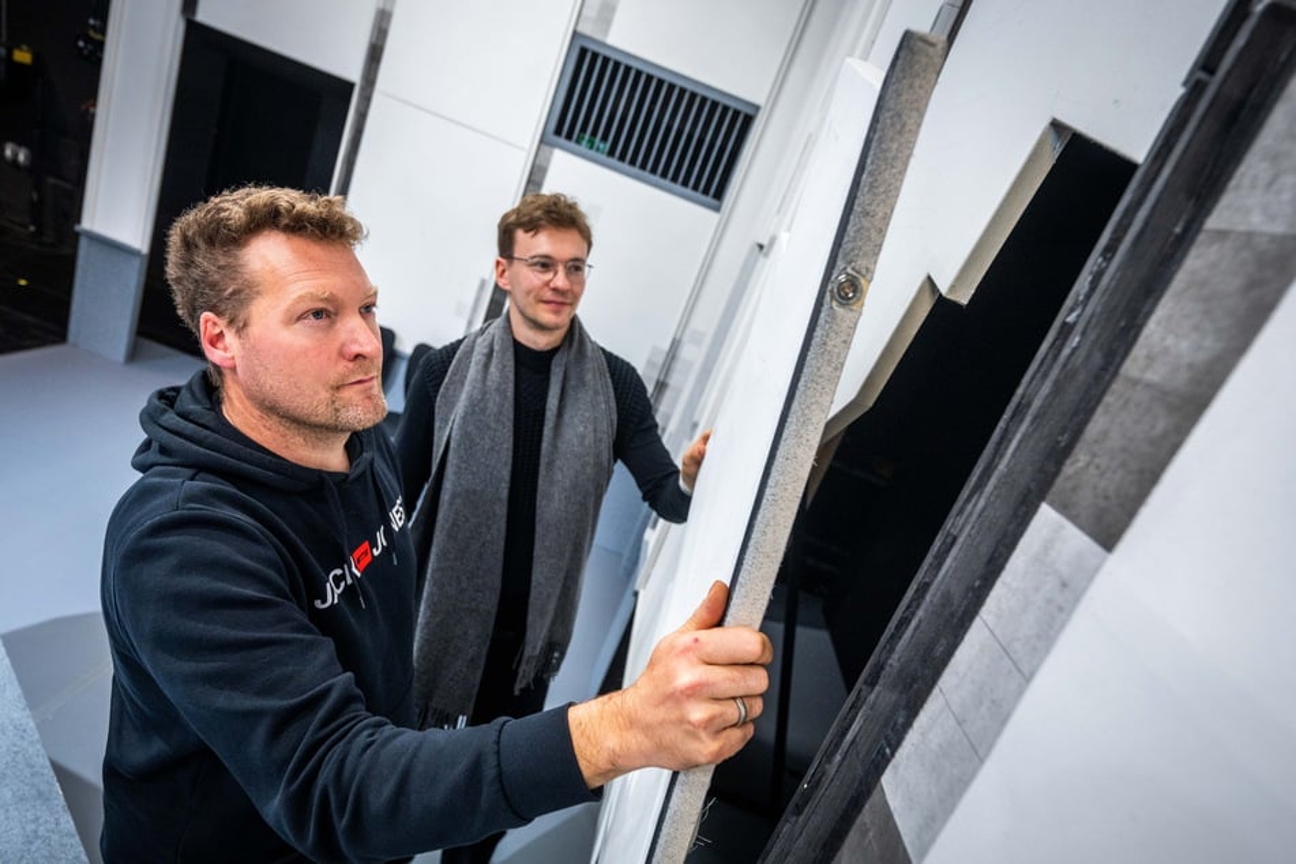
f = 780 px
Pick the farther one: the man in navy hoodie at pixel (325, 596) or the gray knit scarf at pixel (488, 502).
gray knit scarf
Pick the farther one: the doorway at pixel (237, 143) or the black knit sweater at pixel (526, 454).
doorway
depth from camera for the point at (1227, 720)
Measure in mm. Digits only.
453
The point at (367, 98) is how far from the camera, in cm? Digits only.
263.3
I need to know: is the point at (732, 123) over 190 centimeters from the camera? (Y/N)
Y
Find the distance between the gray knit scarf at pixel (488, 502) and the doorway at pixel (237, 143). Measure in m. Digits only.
2.342
